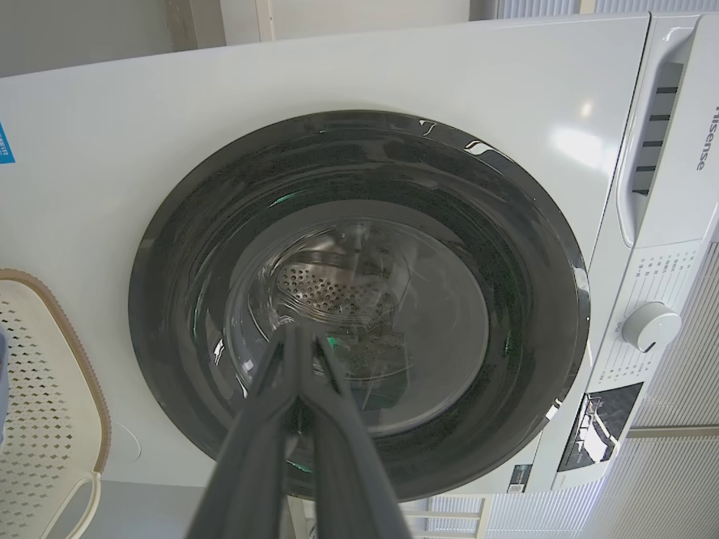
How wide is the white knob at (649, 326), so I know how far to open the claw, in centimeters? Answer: 5cm
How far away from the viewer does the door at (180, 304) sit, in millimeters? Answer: 396mm
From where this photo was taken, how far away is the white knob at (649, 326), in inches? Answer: 15in
